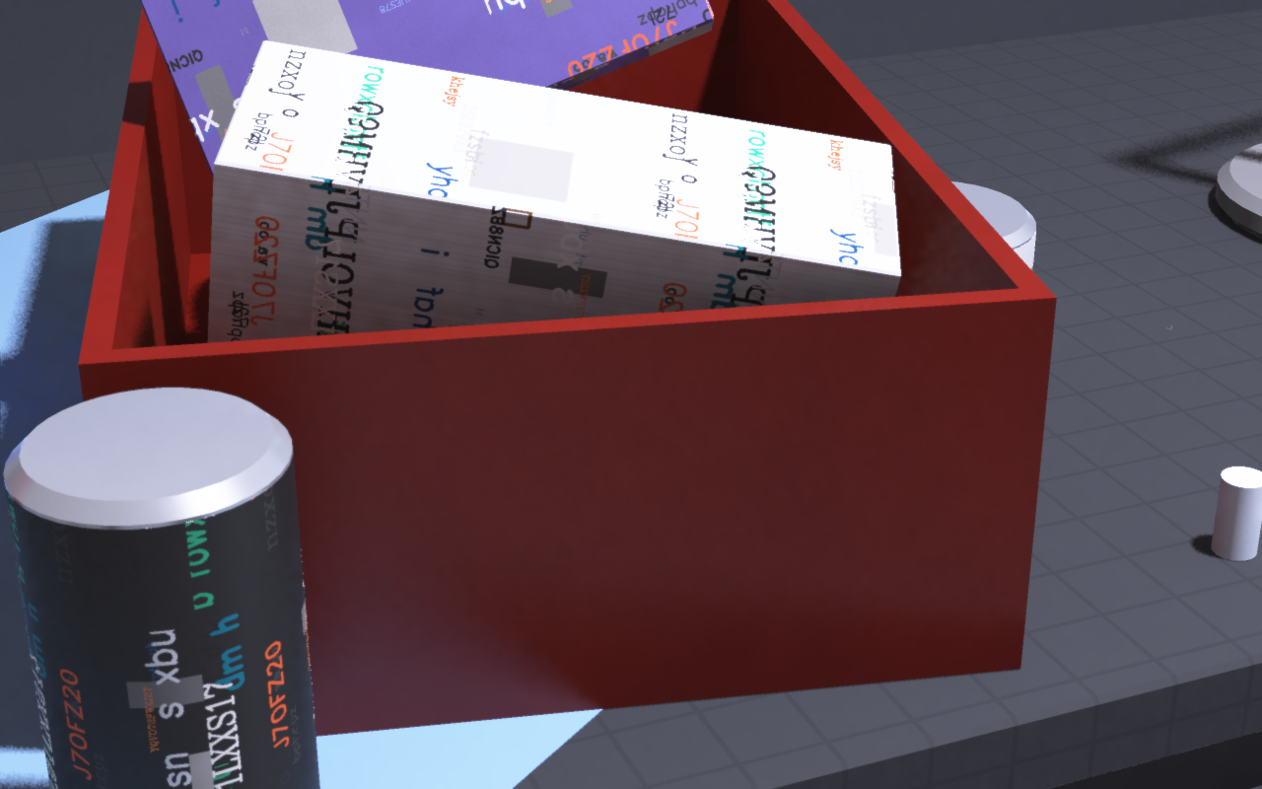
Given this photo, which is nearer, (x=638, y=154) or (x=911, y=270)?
(x=638, y=154)

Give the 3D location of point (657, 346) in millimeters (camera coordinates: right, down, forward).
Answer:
(7, -13, 546)

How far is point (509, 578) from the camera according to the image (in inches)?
22.38

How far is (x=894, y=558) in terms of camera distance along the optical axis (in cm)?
58.7

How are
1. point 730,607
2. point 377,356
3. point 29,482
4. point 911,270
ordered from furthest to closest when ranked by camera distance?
1. point 911,270
2. point 730,607
3. point 377,356
4. point 29,482

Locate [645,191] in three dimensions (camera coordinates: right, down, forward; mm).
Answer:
(4, -57, 579)

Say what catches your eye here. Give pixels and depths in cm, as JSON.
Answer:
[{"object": "cap", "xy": [1238, 514], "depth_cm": 66.1}]

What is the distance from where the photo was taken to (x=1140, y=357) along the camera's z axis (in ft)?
2.665

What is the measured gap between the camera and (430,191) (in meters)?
0.562

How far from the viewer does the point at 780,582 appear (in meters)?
0.584

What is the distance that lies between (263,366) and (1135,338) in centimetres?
42.3

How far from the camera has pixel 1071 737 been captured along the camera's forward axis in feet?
1.967

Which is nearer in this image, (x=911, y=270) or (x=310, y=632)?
(x=310, y=632)

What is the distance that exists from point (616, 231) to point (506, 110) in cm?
6.2

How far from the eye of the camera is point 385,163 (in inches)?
22.41

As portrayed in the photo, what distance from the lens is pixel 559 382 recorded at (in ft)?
1.789

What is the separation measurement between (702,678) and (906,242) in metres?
0.167

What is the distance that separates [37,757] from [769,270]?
0.803ft
